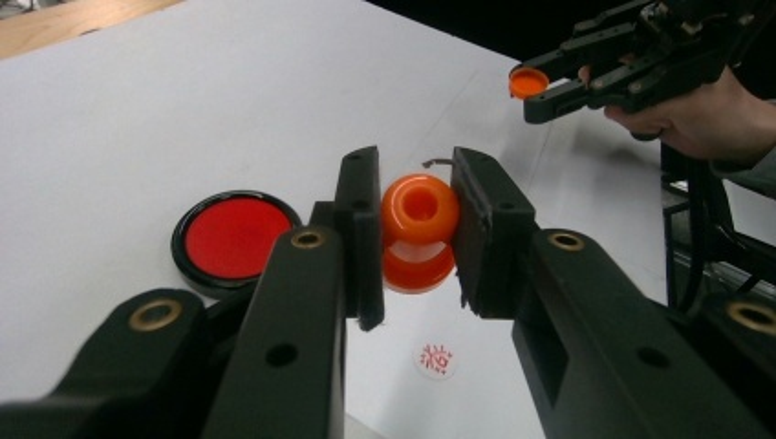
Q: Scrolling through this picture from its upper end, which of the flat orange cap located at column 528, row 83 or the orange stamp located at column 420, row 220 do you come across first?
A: The flat orange cap
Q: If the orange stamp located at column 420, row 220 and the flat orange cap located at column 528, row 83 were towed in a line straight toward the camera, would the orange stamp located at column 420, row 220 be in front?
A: Yes
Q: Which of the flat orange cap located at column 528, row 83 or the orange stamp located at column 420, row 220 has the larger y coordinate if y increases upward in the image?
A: The flat orange cap
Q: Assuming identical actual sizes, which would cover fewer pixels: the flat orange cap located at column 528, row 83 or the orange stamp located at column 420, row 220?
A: The flat orange cap
